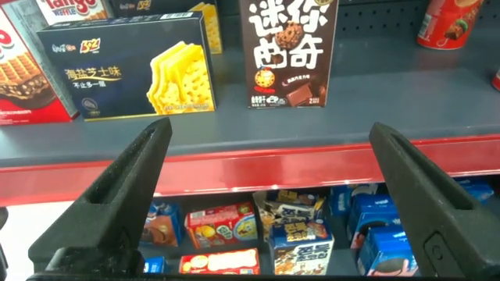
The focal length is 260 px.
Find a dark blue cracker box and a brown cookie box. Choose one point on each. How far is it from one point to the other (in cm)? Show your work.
Dark blue cracker box: at (133, 66), depth ≈ 26.9 cm
Brown cookie box: at (291, 51), depth ≈ 26.2 cm
Difference across the image ≈ 16.6 cm
Depth difference = 26.9 - 26.2 = 0.7 cm
Straight-line distance = sqrt(difference across the image^2 + depth difference^2) = sqrt(16.6^2 + 0.7^2) = 16.6 cm
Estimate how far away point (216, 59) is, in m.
0.439
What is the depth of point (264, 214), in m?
0.559
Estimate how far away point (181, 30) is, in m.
0.249
